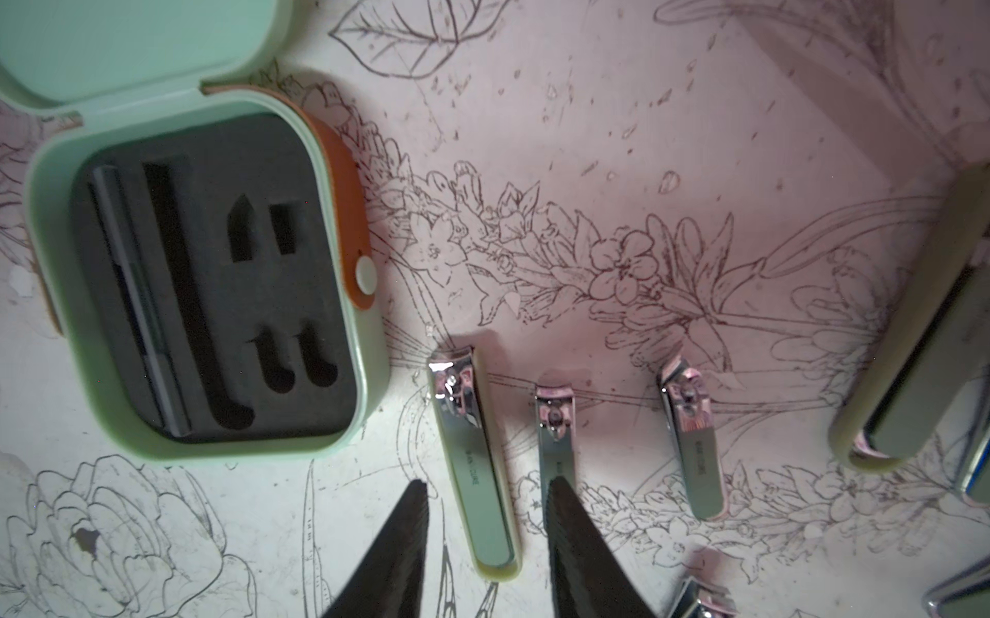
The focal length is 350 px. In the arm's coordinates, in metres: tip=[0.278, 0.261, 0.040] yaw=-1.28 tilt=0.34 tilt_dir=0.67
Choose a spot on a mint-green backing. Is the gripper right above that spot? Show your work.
Mint-green backing: pixel (471, 454)
Spot straight below the gripper: (498, 448)
Error right in the picture ≈ -0.009 m
Error up in the picture ≈ 0.000 m
Picture right, in the arm's axes = (cos(yaw), sin(yaw)) = (cos(-1.28), sin(-1.28)) = (0.287, -0.958)
Picture up, in the arm's axes = (-sin(yaw), cos(yaw)) = (0.958, 0.287)
Move = error right × picture right + error up × picture up = -0.009 × (0.287, -0.958) + 0.000 × (0.958, 0.287) = (-0.003, 0.009) m
Target = tip + move = (0.278, 0.261) + (-0.003, 0.009) = (0.275, 0.270) m
Length of the move = √((-0.003)² + 0.009²) = 0.009 m
Lined up (within 0.02 m)? 0.009 < 0.02, so yes
